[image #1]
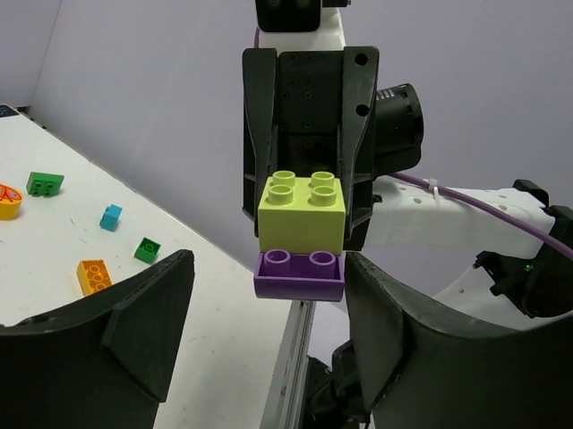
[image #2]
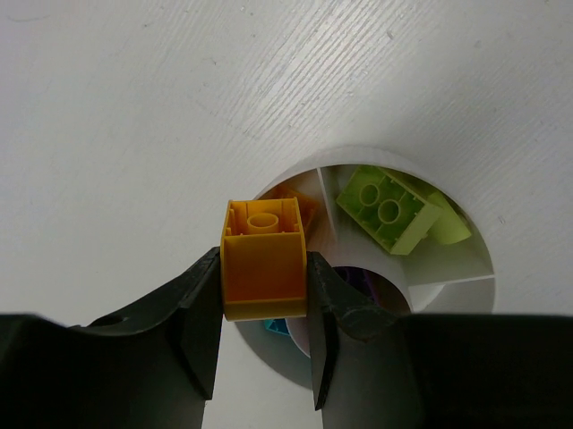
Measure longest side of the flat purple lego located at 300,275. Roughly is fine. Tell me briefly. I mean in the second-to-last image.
3 cm.
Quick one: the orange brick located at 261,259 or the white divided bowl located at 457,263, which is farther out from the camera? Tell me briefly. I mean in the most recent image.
The white divided bowl is further.
